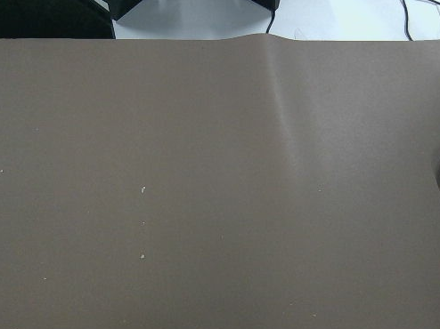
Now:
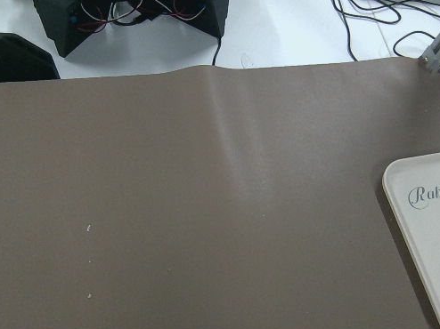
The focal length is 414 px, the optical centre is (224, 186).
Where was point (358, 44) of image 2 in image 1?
[416, 26]
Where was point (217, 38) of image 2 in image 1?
[271, 11]
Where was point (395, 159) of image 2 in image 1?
out of view
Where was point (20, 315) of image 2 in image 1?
[73, 269]
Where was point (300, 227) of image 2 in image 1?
[356, 204]
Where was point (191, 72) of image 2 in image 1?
[250, 40]
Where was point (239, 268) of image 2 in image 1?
[292, 241]
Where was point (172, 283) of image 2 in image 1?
[224, 250]
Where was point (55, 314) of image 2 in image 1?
[107, 271]
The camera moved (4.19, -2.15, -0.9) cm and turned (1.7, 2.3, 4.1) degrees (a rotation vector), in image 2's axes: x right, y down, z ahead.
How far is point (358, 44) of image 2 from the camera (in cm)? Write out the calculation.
In image 1: (416, 26)
Lens distortion: small
With the camera's turn undone = (416, 26) rotated by (-1.7, -2.3, -4.1) degrees = (383, 30)
Disparity in x = 383 - 358 = 25 px
Pixels from centre = 383 - 224 = 159 px
Depth = (focal length * move right - pixels from centre * move ahead) / disparity = (414 * 4.19 - 159 * (-0.9)) / 25 = (1734.66 - (-143.1)) / 25 = 1877.76 / 25 = 75.1 cm
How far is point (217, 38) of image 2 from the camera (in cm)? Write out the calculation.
In image 1: (271, 11)
Lens distortion: small
With the camera's turn undone = (271, 11) rotated by (-1.7, -2.3, -4.1) degrees = (242, 24)
Disparity in x = 242 - 217 = 25 px
Pixels from centre = 242 - 224 = 18 px
Depth = (focal length * move right - pixels from centre * move ahead) / disparity = (414 * 4.19 - 18 * (-0.9)) / 25 = (1734.66 - (-16.2)) / 25 = 1750.86 / 25 = 70.0 cm
